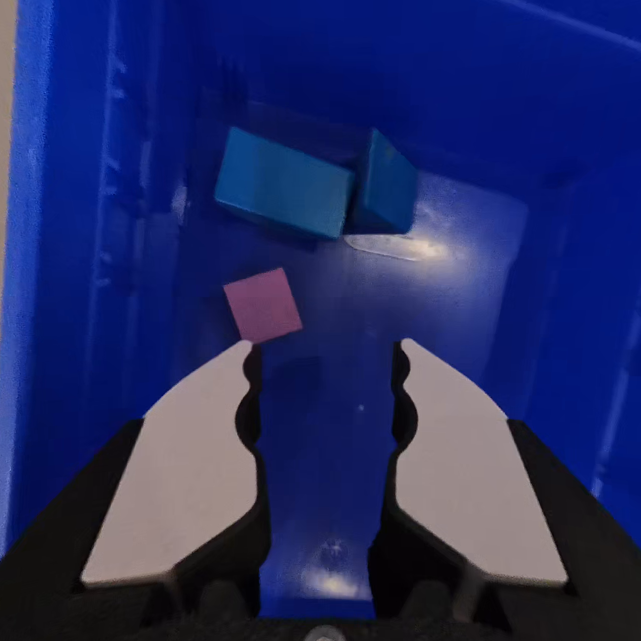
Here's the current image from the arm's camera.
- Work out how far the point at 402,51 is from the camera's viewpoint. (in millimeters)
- Somewhere near 150mm.
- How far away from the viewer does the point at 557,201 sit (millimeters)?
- Around 211mm.
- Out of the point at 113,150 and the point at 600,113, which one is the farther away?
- I'd go with the point at 600,113.
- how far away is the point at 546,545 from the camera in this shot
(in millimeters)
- It's 59mm away.
